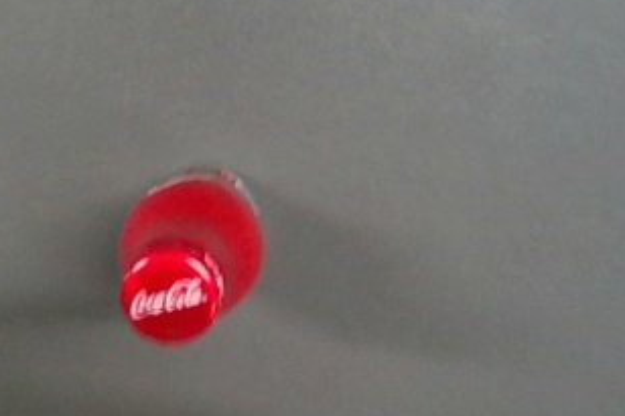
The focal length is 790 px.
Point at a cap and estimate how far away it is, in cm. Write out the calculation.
Location: (171, 293)
Opposite edges: (122, 294), (222, 294)
Size in the image = 222 - 122 = 100 px
Real size ≈ 2.7 cm
Distance from the camera = focal length · real size / size in the image = 790 · 2.7 / 100 = 21.3 cm
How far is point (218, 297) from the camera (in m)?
0.22
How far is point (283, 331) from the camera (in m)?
0.39
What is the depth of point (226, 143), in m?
0.37
